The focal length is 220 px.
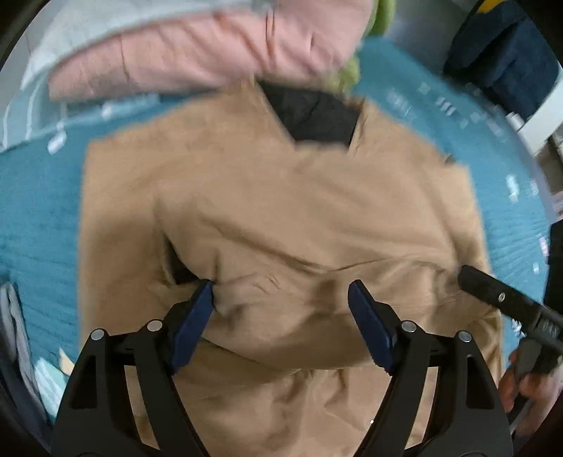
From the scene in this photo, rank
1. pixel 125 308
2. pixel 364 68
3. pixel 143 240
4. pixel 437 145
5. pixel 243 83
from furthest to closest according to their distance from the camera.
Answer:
pixel 364 68 → pixel 437 145 → pixel 243 83 → pixel 143 240 → pixel 125 308

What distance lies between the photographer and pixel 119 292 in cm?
11.3

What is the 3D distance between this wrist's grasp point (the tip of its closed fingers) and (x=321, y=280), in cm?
2.7

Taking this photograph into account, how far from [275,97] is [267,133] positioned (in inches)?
1.85

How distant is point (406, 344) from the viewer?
0.206ft

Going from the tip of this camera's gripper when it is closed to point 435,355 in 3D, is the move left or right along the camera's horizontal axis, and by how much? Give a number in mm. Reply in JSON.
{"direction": "right", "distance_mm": 61}

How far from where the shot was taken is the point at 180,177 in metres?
0.152

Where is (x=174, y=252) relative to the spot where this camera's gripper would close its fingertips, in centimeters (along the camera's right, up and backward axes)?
(-7.3, 1.7, -0.4)

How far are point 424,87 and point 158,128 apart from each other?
1.958 ft

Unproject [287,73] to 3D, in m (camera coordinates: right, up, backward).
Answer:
(0.007, 0.167, -0.192)

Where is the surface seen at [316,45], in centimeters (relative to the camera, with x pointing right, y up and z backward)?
(3.7, 19.3, -16.7)

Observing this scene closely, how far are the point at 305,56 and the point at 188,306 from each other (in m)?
0.243

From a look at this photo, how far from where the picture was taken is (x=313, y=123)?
19.1cm

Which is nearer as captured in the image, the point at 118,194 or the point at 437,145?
the point at 118,194

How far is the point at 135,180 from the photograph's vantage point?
145 millimetres

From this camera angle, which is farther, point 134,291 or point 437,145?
point 437,145

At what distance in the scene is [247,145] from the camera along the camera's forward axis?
0.564 feet

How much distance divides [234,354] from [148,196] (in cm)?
12.9

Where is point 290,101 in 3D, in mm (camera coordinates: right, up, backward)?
(8, 123, -188)

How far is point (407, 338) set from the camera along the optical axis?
0.064 m

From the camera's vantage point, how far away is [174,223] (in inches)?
5.45

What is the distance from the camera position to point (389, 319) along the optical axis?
76mm

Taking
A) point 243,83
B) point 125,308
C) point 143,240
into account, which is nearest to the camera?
point 125,308

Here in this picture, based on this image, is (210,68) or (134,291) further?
(210,68)

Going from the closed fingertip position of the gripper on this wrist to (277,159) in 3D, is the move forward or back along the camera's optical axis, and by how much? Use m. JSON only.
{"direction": "forward", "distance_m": 0.041}

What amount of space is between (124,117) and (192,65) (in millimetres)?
113

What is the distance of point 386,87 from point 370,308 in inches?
16.35
